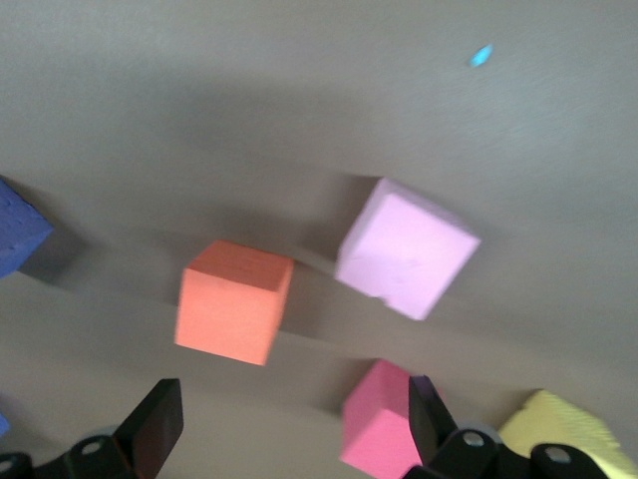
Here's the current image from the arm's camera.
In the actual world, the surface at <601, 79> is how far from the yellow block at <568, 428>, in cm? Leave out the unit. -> 24.4
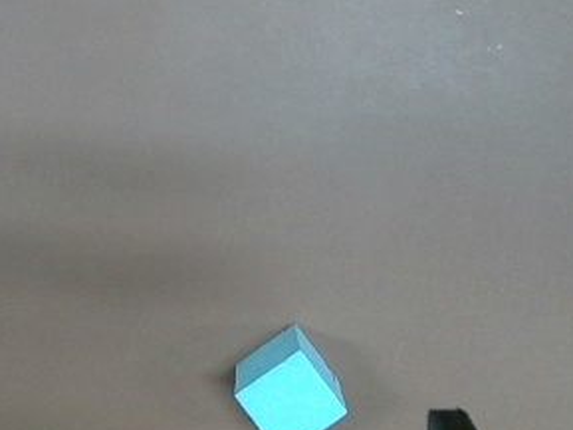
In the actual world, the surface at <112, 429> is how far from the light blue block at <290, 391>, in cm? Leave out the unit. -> 16.2
